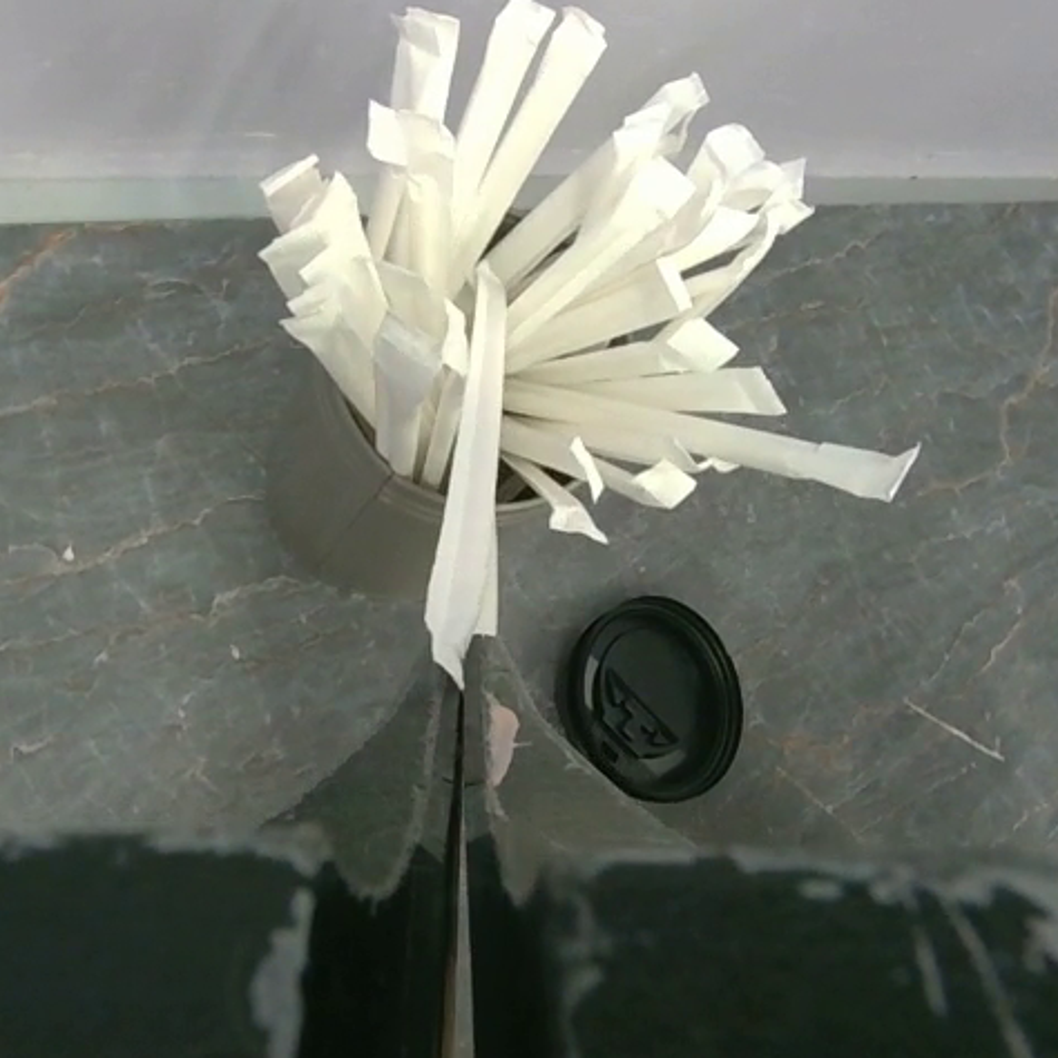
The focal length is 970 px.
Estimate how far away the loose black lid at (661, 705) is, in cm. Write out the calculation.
True size ≈ 9.4 cm
Opposite edges: (585, 629), (726, 769)
Size in pixels = √((726 − 585)² + (769 − 629)²) = 199 px
Depth = focal length × true size ÷ size in pixels = 970 × 9.4 ÷ 199 = 45.8 cm
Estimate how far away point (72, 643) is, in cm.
39.3
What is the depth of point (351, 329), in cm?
22.6
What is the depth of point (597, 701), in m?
0.436
